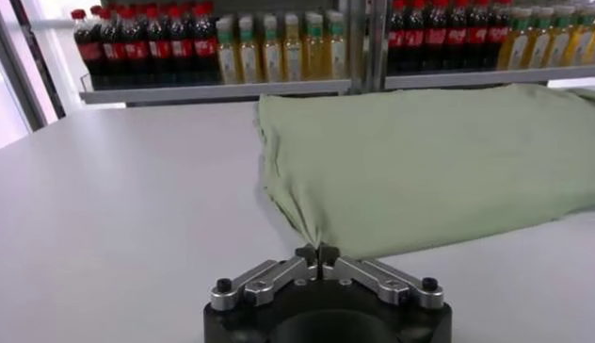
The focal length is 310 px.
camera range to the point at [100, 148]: 42.4 centimeters
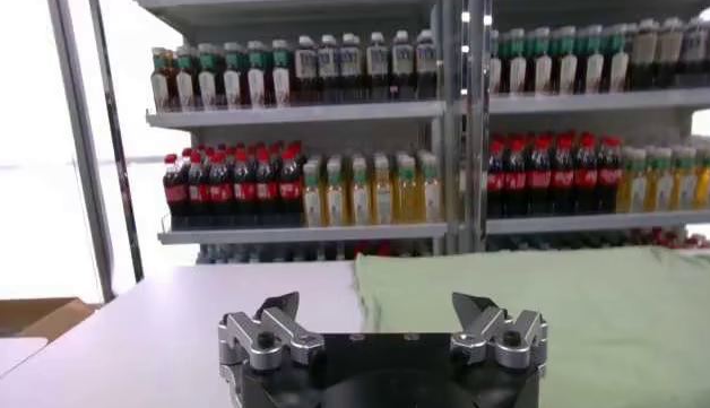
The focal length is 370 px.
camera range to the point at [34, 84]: 167.3 centimeters
